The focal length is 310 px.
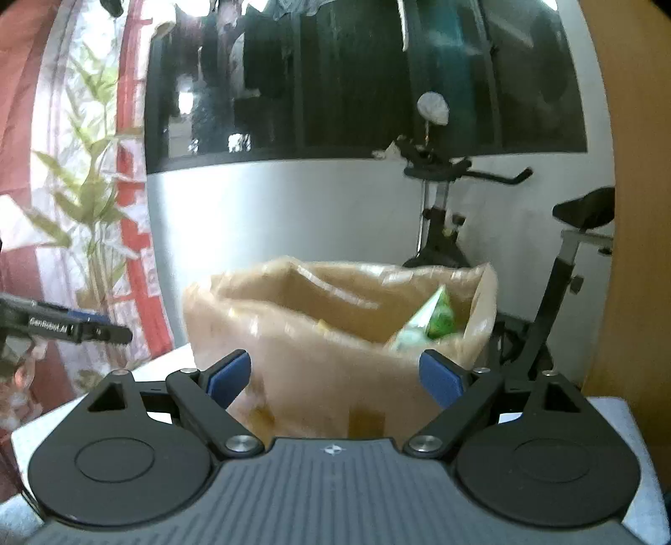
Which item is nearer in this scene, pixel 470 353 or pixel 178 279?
pixel 470 353

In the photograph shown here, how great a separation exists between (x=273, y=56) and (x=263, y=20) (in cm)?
26.2

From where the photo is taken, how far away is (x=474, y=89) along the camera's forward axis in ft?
4.287

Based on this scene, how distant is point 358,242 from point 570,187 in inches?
38.30

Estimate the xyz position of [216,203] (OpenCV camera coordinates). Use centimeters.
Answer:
(-47.6, -30.7, 118.0)

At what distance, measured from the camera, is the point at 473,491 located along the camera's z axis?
0.040m

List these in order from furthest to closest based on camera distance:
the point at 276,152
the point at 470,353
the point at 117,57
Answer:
the point at 276,152 → the point at 117,57 → the point at 470,353

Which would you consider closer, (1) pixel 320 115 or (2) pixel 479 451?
(2) pixel 479 451

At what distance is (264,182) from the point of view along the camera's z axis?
125.5cm

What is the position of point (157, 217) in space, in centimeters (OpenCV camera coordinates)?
(-69.4, -24.1, 107.8)

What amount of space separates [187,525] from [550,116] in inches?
55.07

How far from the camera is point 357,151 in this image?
1.521 m

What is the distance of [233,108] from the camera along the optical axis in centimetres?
128.0

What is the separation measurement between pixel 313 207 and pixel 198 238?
518mm

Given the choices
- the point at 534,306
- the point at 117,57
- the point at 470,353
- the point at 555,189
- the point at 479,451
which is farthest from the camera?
the point at 534,306

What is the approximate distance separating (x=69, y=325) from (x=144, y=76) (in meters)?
0.895

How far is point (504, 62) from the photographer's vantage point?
1041 millimetres

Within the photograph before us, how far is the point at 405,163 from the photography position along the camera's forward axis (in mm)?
1519

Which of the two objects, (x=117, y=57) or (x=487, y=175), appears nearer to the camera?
(x=117, y=57)

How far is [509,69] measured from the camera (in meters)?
1.027

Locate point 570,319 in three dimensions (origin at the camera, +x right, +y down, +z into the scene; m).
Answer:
(0.845, 0.145, 0.875)

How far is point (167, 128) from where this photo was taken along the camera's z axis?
3.789ft

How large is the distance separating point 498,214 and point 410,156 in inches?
17.54
